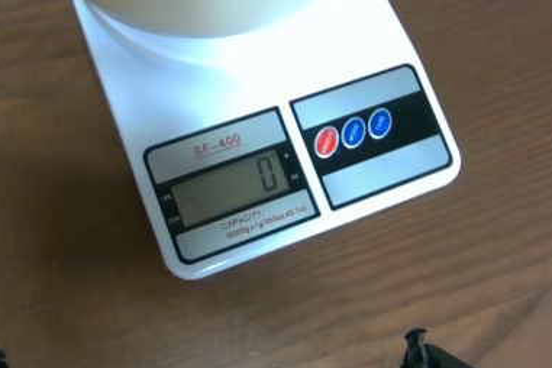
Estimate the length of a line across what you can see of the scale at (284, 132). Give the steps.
True size: about 15.1 cm
Opposite edges: (122, 140), (408, 36)
Size in the image = sqrt((408 - 122)^2 + (140 - 36)^2) = 304 px
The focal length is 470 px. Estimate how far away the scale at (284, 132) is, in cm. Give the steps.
Distance from the camera = focal length * true size / size in the image = 470 * 15.1 / 304 = 23.3 cm
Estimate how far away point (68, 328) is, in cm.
21.1
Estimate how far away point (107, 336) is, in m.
0.211
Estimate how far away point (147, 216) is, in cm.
22.7
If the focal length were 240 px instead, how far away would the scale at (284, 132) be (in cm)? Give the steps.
Distance from the camera = focal length * true size / size in the image = 240 * 15.1 / 304 = 11.9 cm
